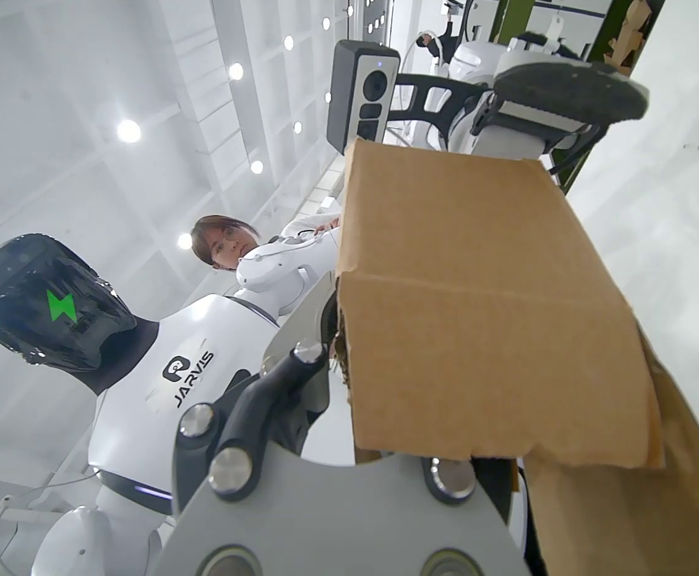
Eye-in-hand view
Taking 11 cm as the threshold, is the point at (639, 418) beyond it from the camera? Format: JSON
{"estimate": false}
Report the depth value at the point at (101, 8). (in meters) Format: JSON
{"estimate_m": 2.579}
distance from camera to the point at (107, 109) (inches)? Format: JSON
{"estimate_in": 118.6}
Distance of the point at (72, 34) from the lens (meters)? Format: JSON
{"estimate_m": 2.487}
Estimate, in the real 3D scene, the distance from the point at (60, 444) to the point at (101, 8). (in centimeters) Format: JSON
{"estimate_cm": 472.6}
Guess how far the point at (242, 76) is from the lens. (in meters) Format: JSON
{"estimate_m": 3.939}
